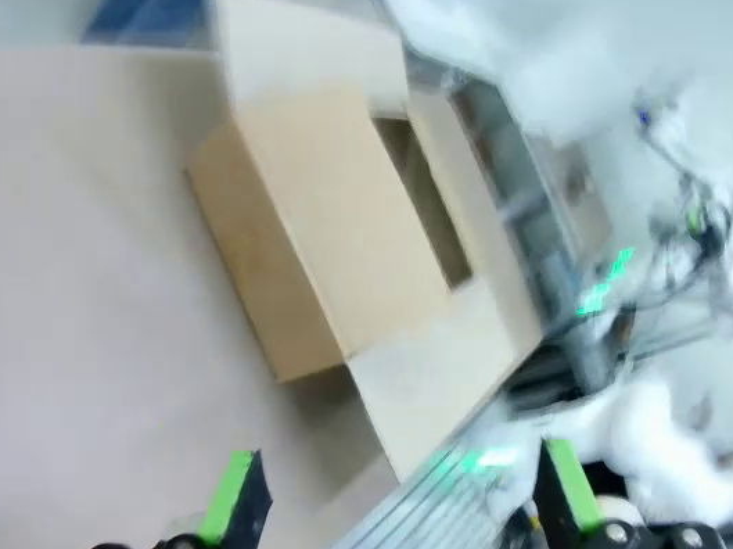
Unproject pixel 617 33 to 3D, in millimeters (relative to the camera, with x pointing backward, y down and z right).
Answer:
(-2593, -1497, 1534)

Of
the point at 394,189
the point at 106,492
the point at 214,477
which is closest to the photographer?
the point at 106,492

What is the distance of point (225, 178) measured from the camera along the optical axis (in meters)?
0.467

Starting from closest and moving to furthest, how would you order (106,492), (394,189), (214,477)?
1. (106,492)
2. (214,477)
3. (394,189)

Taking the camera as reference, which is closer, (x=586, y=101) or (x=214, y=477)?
(x=214, y=477)

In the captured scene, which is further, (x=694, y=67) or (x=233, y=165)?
(x=694, y=67)

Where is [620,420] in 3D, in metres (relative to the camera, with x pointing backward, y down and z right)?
(-0.802, 0.258, 0.458)

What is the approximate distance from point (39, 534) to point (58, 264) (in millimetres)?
216

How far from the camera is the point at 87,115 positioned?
0.423 m

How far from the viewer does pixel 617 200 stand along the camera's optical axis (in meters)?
2.816

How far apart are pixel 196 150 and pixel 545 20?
109.23 inches

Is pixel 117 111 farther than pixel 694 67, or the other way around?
pixel 694 67

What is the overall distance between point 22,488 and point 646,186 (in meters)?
3.175

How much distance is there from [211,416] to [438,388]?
0.246 meters

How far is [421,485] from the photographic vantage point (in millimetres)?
836

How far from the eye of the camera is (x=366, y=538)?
2.298ft

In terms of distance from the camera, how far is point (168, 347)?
1.377 feet

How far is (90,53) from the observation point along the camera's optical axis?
443 mm

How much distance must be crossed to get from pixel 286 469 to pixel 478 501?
62.7cm

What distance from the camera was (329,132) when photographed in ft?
1.550

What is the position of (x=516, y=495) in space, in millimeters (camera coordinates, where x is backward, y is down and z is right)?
(-948, 457, 314)

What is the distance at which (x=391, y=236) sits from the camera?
483 mm

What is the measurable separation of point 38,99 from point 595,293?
6.491ft
